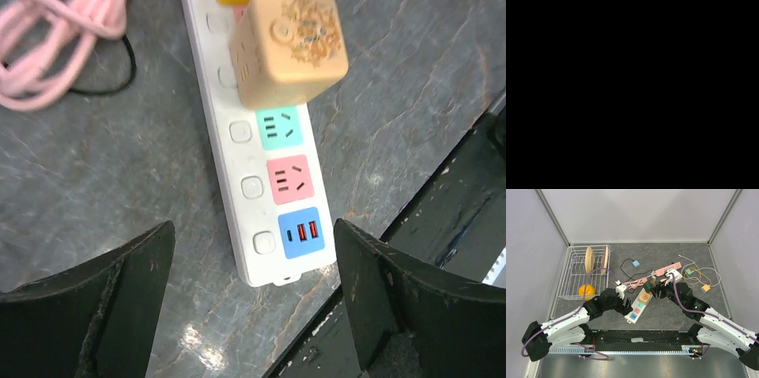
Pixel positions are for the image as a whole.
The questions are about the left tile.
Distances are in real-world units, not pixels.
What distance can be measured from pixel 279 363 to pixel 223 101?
218mm

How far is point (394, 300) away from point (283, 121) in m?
0.18

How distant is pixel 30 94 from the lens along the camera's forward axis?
21.4 cm

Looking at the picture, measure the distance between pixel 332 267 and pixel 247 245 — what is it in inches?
3.76

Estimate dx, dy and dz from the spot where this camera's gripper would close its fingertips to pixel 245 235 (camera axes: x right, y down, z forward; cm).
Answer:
(-0.8, 1.4, 7.4)

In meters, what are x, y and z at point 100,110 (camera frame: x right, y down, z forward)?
(-0.116, -0.060, 0.228)

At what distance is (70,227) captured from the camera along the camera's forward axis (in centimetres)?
21.8

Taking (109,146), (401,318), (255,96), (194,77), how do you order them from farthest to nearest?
(194,77), (109,146), (255,96), (401,318)

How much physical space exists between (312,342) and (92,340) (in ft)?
0.76

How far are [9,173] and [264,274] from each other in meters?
0.19

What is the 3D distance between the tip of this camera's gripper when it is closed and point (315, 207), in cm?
10.3

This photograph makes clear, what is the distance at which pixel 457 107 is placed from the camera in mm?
331

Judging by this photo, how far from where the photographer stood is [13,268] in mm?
207

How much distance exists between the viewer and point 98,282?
0.08 metres

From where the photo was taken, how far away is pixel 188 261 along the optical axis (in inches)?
9.46

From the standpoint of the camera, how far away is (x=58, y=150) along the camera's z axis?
8.62 inches

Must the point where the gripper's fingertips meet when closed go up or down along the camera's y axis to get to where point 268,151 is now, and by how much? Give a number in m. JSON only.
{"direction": "up", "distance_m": 0.048}

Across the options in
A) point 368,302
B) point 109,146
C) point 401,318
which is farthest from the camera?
point 109,146

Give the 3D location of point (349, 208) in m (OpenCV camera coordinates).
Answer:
(0.085, 0.018, 0.285)

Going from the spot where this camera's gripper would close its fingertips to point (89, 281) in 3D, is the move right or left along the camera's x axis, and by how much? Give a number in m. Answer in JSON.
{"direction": "left", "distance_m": 0.042}

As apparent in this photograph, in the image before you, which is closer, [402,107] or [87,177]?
[87,177]

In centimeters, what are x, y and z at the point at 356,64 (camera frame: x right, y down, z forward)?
(9.6, -12.2, 29.7)

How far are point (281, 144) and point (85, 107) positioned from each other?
5.80 inches

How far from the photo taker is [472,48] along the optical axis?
0.34 m

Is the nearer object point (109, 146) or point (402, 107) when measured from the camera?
point (109, 146)

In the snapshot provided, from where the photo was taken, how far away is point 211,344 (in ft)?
0.79

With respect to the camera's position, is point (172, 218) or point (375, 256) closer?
point (375, 256)
